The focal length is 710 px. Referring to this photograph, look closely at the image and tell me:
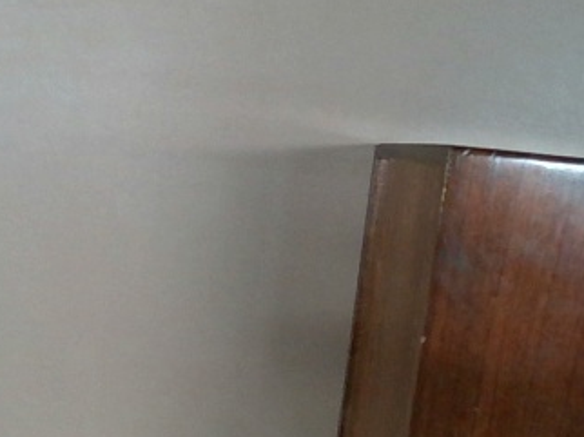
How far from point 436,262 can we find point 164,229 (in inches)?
10.93

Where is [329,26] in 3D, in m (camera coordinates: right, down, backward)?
(0.030, -0.164, -0.612)

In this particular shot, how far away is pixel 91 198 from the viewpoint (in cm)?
61.0

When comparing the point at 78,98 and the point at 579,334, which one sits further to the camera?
the point at 78,98

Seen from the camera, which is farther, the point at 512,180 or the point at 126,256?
the point at 126,256

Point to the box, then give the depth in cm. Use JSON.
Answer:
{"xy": [557, 379], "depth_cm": 43.5}

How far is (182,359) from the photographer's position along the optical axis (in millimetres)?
631

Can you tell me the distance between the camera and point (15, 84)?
0.59 meters

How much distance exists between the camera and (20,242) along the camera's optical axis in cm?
60.8

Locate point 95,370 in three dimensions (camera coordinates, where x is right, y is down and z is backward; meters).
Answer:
(-0.181, 0.140, -0.626)

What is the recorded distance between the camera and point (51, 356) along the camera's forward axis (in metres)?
0.62

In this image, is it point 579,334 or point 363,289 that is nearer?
point 579,334

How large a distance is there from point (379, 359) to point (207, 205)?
20.3 centimetres

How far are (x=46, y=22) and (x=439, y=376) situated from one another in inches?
16.97

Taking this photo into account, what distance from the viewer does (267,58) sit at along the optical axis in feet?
2.00

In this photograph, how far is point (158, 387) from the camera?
2.074 feet

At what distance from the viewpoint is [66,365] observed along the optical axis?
62.3cm

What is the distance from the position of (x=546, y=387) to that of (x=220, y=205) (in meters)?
0.30
